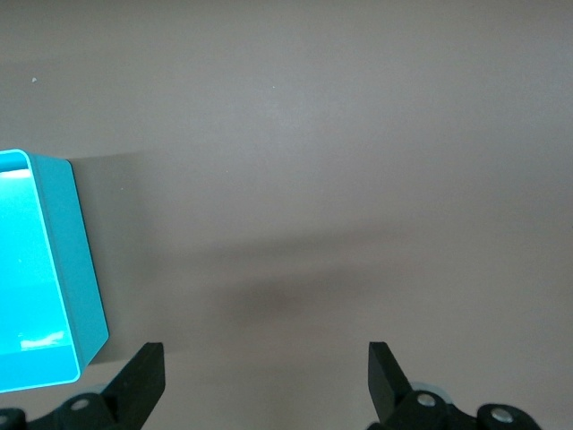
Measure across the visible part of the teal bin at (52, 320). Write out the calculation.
Actual size ≈ 32.3 cm
Edge pixels: (54, 159), (54, 384)
Size in the image = 384 - 159 = 225 px
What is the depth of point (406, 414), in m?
0.098
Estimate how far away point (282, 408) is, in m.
0.601
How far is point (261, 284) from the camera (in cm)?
56.7
